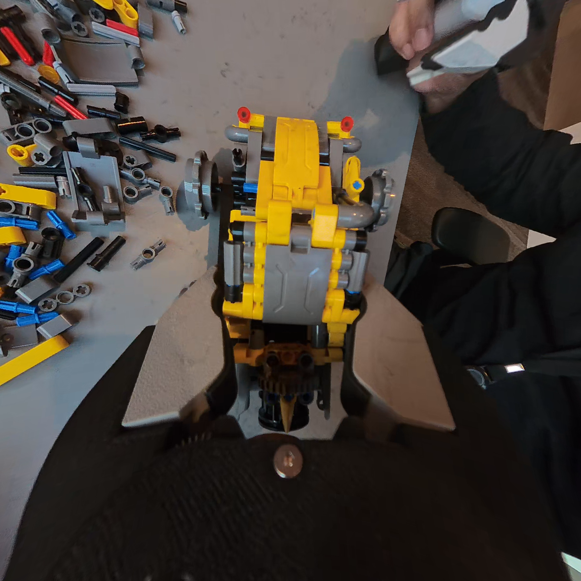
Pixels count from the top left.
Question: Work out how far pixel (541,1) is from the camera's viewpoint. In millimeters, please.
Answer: 159mm

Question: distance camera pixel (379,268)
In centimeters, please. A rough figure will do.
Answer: 26cm

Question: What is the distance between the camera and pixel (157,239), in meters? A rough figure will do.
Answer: 0.16m

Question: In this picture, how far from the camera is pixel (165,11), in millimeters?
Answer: 163mm

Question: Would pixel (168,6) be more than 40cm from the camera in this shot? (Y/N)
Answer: N

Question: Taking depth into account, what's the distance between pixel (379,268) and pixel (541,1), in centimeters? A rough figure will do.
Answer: 20cm

